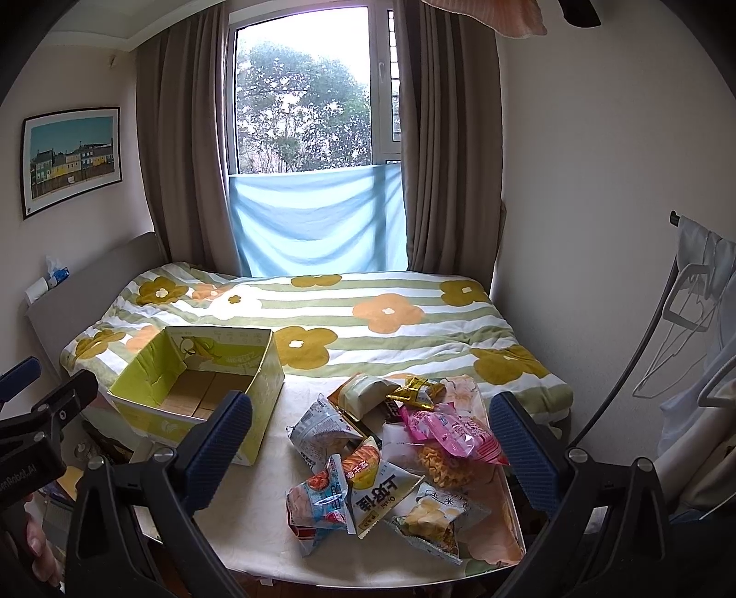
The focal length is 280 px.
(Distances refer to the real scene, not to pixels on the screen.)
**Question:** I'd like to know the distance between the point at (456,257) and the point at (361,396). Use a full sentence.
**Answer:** Taking depth into account, the point at (456,257) and the point at (361,396) are 1.259m apart.

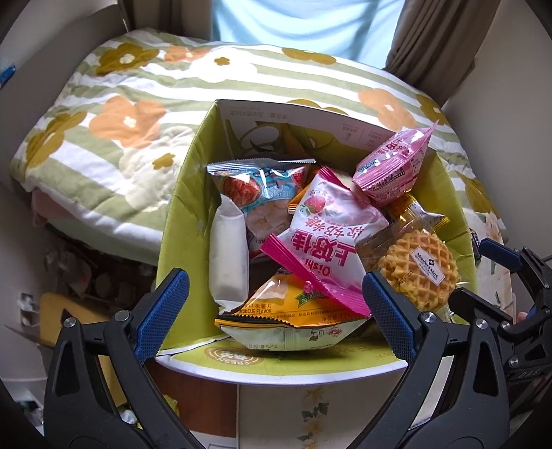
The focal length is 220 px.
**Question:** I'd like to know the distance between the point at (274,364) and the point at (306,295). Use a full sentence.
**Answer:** Taking depth into account, the point at (274,364) and the point at (306,295) are 0.065m apart.

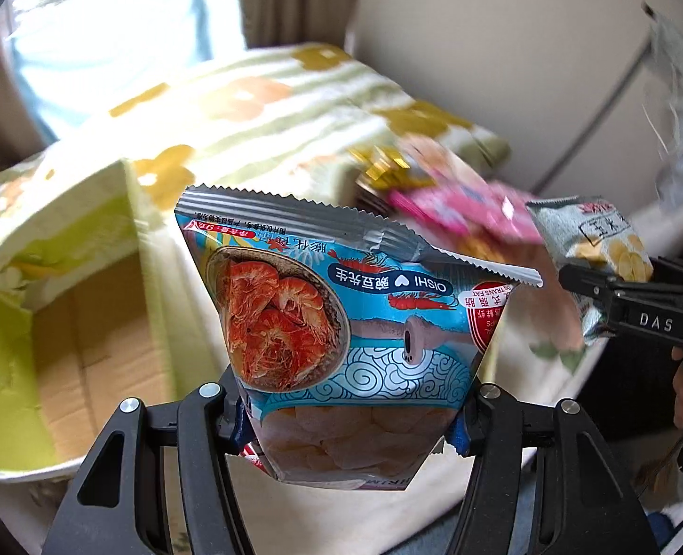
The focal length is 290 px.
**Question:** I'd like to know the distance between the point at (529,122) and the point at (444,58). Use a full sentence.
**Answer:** Taking depth into account, the point at (529,122) and the point at (444,58) are 0.368m apart.

